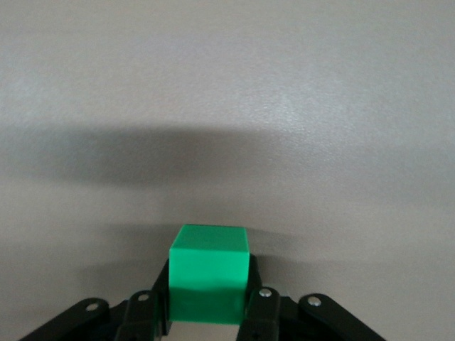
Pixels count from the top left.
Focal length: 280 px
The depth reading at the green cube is 12.0 cm.
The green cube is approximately 3.5 cm in width.
